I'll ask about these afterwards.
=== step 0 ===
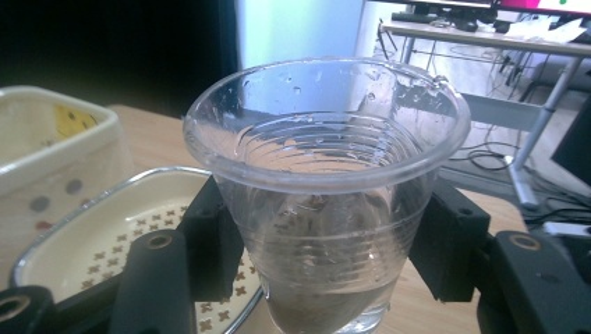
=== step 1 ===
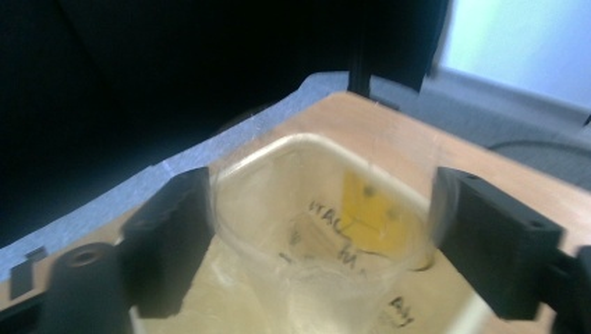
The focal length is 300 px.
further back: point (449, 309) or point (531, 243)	Point (449, 309).
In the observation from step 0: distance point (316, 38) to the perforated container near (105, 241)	1744 mm.
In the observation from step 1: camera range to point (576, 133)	1325 mm.
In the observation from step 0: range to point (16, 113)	330 mm.
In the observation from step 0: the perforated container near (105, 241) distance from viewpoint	215 mm.
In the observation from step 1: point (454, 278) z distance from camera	273 mm.
